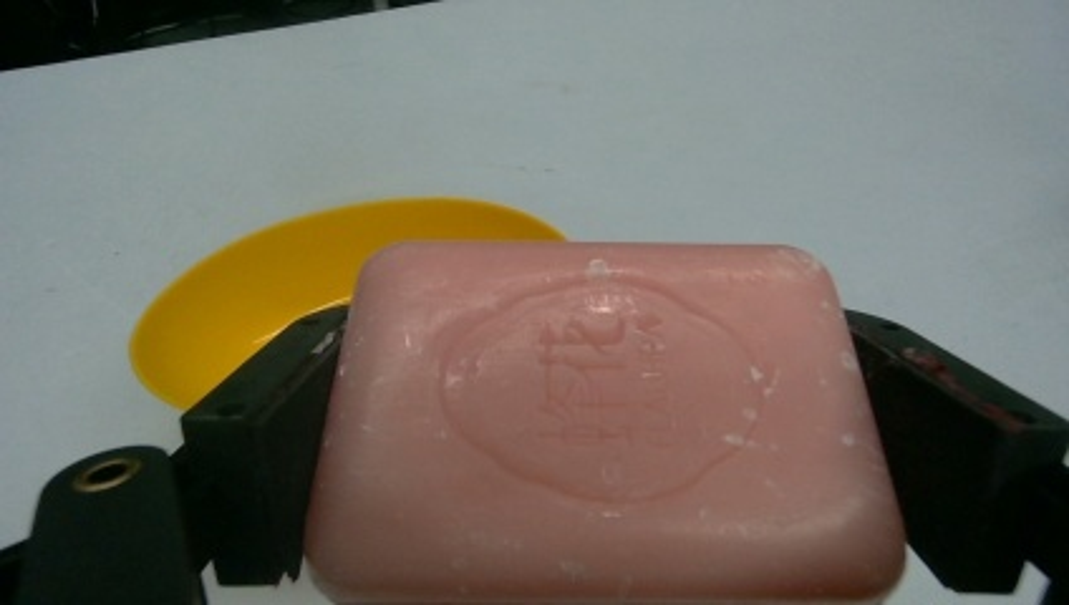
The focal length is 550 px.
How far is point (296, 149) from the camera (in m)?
0.275
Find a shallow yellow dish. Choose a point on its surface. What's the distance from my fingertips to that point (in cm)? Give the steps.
Where the fingertips would meet: pixel (581, 339), depth ≈ 11.4 cm
Shallow yellow dish: pixel (291, 286), depth ≈ 18.1 cm
Ahead = object depth − fingertip depth = 18.1 − 11.4 = 6.7 cm
Right of the fingertips ≈ -9.0 cm
Down from the fingertips ≈ -1.3 cm
Total distance = √(ahead² + right² + down²) = √(6.7² + (-9.0)² + (-1.3)²) = 11.3 cm
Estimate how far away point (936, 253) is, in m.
0.250
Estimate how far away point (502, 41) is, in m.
0.339
